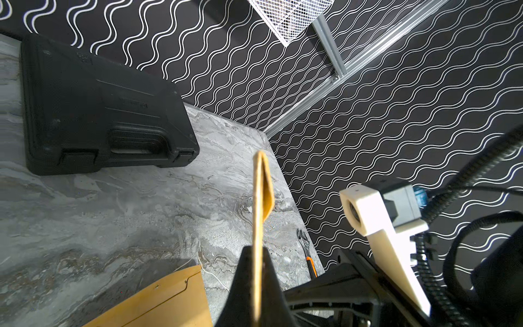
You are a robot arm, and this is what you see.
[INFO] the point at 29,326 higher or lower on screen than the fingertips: lower
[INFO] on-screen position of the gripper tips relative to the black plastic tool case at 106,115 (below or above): below
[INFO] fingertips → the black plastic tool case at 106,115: 12in
